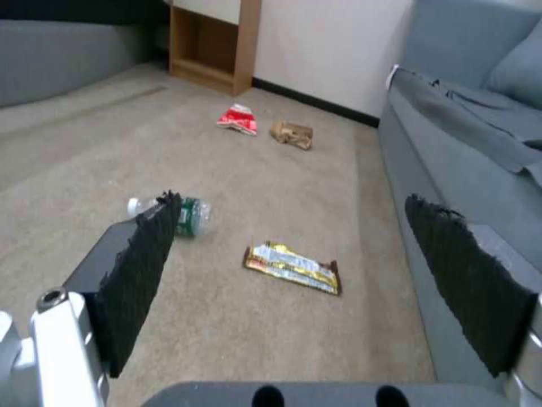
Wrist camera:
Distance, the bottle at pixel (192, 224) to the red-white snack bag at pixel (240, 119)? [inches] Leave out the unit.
26.0
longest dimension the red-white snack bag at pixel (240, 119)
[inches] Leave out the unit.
5.4
